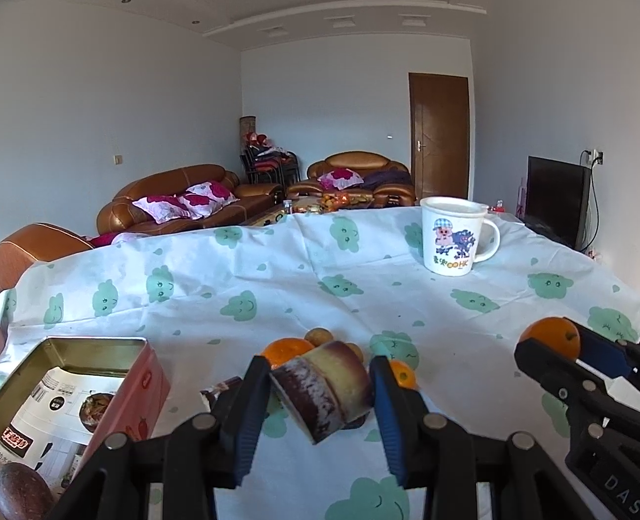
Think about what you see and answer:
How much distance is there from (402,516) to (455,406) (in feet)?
0.31

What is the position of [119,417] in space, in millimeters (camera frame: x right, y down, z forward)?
(-126, 95, 139)

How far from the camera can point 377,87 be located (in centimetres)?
383.1

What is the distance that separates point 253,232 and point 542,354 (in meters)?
0.40

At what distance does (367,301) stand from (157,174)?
302.8 centimetres

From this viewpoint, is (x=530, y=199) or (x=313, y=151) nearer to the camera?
(x=530, y=199)

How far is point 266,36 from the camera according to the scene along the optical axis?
3532 millimetres

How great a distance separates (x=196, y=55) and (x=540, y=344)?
175.86 inches

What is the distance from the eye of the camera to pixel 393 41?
3512 millimetres

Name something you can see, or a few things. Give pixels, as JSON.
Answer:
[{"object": "dark round fruit", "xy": [22, 498]}, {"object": "open pink tin", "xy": [57, 419]}]

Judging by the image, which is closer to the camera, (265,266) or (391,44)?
(265,266)

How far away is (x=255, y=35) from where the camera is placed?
3439 mm

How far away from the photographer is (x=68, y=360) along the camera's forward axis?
21.6 cm

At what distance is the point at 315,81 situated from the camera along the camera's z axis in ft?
13.06

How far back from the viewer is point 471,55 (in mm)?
3266

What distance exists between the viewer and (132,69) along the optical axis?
2.23 metres

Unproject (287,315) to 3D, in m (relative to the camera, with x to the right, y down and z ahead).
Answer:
(-0.035, 0.059, 0.320)

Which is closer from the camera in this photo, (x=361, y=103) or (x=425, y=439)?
(x=425, y=439)
